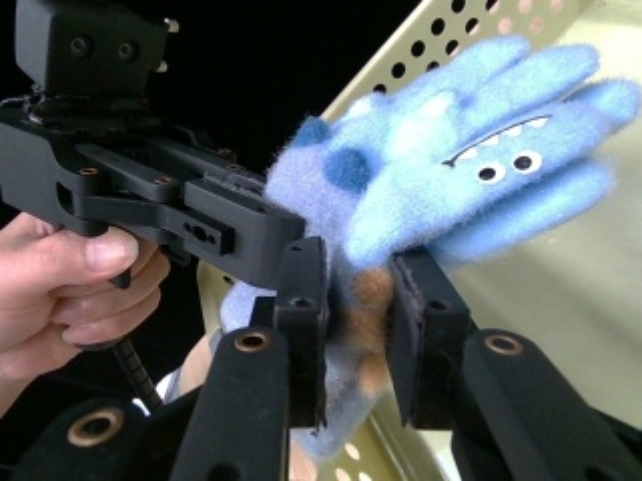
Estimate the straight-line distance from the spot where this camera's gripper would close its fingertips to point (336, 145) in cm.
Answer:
3.7

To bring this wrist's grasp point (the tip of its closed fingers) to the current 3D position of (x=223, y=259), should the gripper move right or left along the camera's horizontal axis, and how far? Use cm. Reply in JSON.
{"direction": "left", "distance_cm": 3.5}

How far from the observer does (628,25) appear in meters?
0.237

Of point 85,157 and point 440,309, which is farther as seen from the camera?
point 85,157

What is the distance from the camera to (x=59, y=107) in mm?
163

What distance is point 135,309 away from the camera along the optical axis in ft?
0.700

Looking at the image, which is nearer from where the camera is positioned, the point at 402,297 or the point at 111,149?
the point at 402,297

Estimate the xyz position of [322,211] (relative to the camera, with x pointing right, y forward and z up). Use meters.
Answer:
(0.000, 0.129, 0.009)

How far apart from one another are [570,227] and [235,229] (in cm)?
16.4

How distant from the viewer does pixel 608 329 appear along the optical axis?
0.179 metres

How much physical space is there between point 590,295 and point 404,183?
0.457 feet

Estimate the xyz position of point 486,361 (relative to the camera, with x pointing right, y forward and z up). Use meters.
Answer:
(0.023, 0.062, -0.017)

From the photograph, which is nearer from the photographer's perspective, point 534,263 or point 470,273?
point 534,263

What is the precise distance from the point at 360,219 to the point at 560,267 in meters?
0.148

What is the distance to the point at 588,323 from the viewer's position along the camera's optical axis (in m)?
0.185

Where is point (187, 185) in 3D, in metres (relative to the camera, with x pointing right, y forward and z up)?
(-0.042, 0.137, 0.018)

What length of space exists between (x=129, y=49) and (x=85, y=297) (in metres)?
0.110

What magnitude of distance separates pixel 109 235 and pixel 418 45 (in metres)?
0.186

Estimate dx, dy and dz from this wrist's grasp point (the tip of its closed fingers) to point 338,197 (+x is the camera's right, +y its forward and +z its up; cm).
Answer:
(-0.1, 0.5, 2.0)

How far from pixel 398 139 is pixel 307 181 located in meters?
0.035

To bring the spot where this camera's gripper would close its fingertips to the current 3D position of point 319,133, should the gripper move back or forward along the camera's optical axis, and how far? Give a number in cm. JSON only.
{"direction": "forward", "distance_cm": 2.5}

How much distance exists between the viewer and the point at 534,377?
5.9 cm

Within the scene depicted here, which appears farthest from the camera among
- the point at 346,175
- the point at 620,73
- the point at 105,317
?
the point at 620,73

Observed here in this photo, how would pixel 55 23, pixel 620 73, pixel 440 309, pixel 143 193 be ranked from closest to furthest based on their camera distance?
pixel 440 309 < pixel 143 193 < pixel 55 23 < pixel 620 73

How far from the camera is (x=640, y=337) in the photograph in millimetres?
170

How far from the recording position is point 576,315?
0.622ft

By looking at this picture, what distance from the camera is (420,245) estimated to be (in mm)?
96
